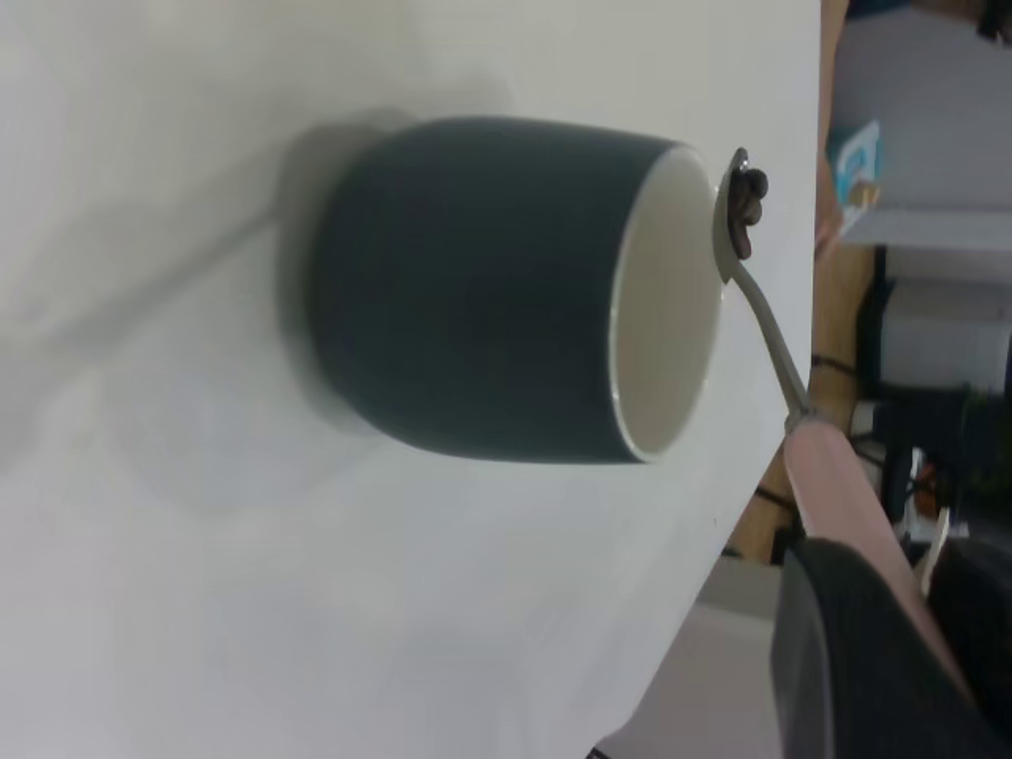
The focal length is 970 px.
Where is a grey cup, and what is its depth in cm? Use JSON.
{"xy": [476, 285], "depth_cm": 22.7}
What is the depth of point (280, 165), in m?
0.25
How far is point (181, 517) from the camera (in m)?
0.23
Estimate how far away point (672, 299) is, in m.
0.27
